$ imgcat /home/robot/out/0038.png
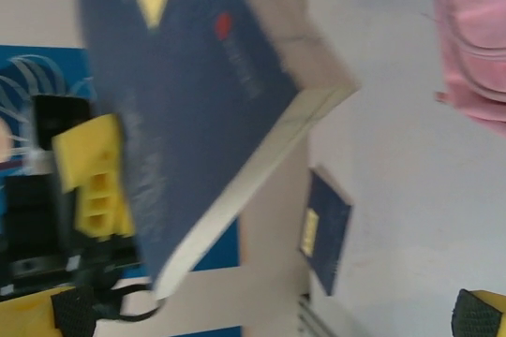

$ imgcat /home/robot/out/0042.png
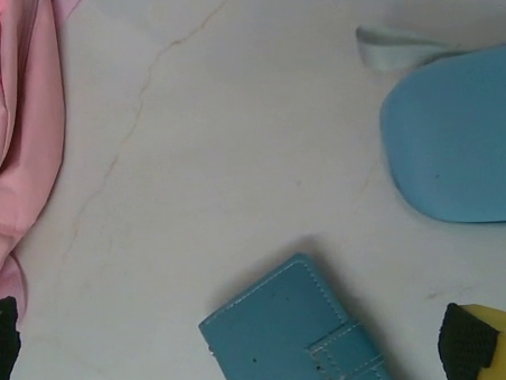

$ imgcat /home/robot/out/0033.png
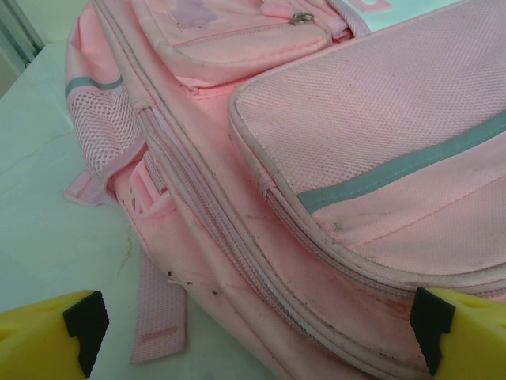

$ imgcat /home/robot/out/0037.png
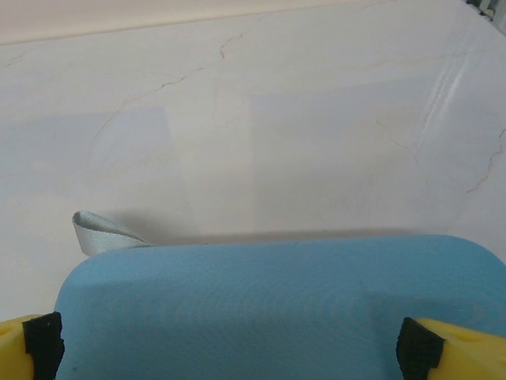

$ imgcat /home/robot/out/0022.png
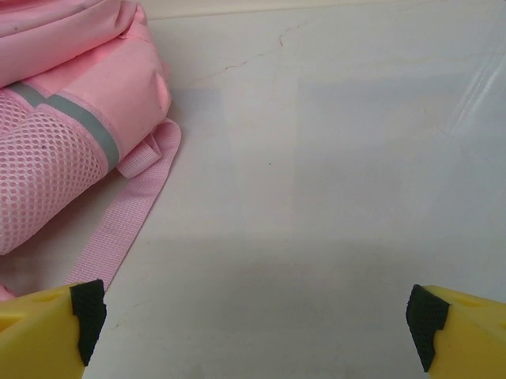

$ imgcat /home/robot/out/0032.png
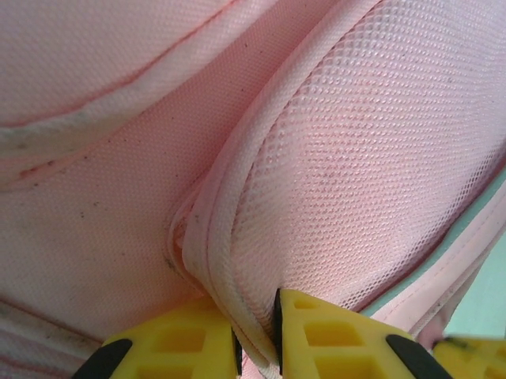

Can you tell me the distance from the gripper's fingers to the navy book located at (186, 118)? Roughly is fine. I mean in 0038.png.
6 cm
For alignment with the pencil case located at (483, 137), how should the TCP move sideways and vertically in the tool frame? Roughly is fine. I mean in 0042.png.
10 cm right and 1 cm up
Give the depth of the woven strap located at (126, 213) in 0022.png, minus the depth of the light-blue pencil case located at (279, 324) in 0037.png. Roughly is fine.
8 cm
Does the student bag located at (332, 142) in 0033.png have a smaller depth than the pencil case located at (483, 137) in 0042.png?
Yes
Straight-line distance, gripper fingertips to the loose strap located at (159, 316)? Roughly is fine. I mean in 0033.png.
9 cm
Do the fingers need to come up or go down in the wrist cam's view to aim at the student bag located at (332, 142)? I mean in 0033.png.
Up
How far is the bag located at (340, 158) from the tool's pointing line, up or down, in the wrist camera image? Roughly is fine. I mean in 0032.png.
4 cm up
